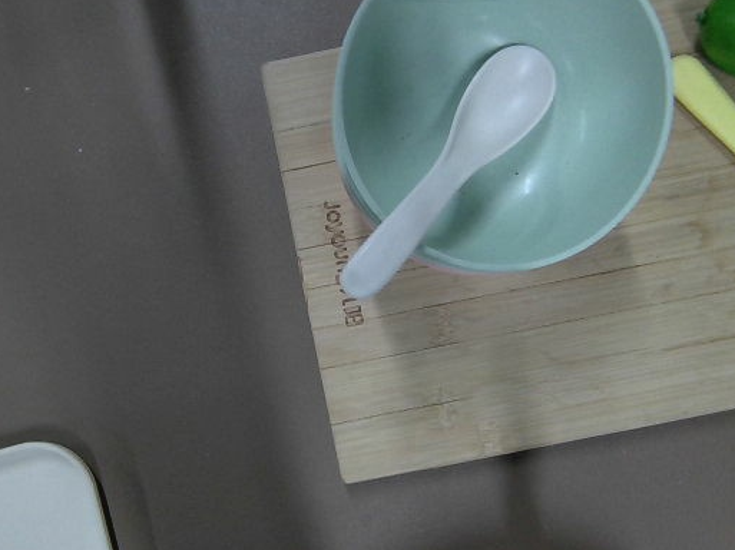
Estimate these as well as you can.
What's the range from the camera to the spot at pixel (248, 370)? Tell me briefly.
Close to 370mm.
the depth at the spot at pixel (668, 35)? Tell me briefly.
Estimated at 378mm.
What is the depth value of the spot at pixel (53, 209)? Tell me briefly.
375mm or so.
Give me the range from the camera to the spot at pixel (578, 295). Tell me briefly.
It's about 368mm away.
